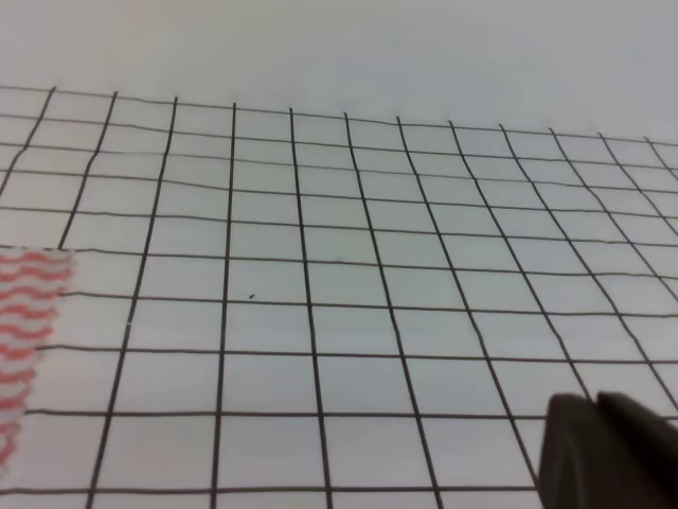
the point at (474, 173) distance to camera = 57.6 cm
camera depth of the point at (619, 41) = 57.8 cm
the point at (58, 348) z distance from camera = 36.1 cm
the point at (140, 123) distance from lens = 55.0 cm
depth order the point at (591, 278) vs the point at (118, 93) - farther = The point at (118, 93)
